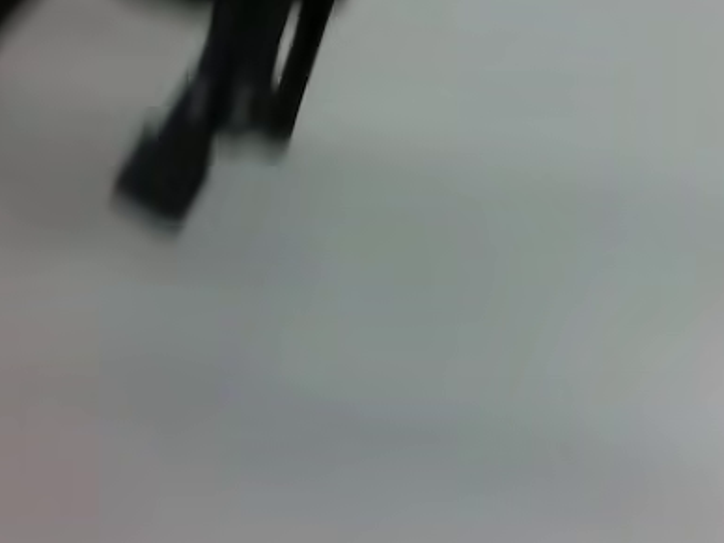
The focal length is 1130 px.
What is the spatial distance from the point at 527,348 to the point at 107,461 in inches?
5.44

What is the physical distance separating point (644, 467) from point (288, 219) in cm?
14.4

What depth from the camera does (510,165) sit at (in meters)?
0.426

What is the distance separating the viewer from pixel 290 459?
33.7 cm

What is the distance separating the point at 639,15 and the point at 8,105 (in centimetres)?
26.5

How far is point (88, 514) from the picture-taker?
32.0 centimetres

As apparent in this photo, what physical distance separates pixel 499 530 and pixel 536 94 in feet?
0.632

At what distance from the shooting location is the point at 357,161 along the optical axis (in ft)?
1.376

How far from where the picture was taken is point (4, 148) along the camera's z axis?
0.405 metres

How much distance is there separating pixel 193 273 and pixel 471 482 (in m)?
0.115

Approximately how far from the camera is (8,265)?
0.372m

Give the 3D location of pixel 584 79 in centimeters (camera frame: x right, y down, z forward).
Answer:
(9.0, -7.8, 46.2)

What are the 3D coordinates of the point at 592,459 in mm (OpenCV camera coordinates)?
(70, 57, 349)

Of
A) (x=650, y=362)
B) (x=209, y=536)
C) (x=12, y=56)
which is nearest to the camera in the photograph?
(x=209, y=536)

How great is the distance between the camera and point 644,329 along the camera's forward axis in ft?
1.254

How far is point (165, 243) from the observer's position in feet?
1.261

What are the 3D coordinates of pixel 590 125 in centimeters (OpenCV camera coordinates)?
(8.8, -5.7, 44.4)

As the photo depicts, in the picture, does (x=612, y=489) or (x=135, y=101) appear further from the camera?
(x=135, y=101)

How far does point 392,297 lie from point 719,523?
12.1 centimetres

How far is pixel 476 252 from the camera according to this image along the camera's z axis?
0.396m

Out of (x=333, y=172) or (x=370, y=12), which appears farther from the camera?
(x=370, y=12)

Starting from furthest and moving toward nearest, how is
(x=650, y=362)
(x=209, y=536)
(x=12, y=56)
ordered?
1. (x=12, y=56)
2. (x=650, y=362)
3. (x=209, y=536)

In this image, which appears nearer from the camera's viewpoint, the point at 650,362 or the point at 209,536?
the point at 209,536
